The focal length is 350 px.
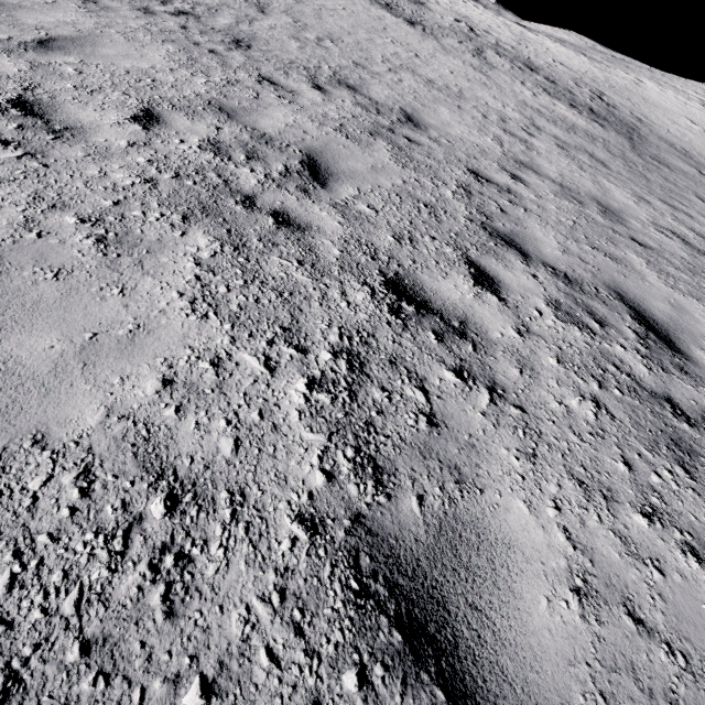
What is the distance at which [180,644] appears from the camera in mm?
1178

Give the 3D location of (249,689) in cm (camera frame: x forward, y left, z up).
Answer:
(115, 34, -110)

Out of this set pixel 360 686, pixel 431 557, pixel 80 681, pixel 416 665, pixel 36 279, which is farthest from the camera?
pixel 36 279

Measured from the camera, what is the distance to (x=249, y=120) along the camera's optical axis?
4742 millimetres

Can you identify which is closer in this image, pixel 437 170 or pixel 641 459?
pixel 641 459

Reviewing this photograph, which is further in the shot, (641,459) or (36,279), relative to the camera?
(641,459)

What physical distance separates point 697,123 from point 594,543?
29.2 metres

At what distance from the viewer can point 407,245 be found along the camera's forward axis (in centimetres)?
356

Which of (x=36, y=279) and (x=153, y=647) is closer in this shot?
(x=153, y=647)

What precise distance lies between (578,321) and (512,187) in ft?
11.5

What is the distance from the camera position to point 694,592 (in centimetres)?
179

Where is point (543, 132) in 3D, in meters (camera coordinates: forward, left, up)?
(9.79, -5.31, 6.10)

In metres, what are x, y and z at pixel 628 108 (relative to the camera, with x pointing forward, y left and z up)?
(16.67, -13.05, 11.54)

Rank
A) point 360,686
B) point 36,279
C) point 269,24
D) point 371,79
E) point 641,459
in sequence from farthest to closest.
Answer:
1. point 269,24
2. point 371,79
3. point 641,459
4. point 36,279
5. point 360,686

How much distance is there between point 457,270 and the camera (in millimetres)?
3479

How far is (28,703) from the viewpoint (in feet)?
3.33

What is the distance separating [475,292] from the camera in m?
3.29

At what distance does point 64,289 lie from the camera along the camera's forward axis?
2059 mm

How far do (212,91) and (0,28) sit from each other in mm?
2700

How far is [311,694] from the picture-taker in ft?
3.87

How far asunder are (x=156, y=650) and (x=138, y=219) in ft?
8.88

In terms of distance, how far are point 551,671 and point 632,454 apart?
1568mm

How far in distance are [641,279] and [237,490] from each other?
551 centimetres
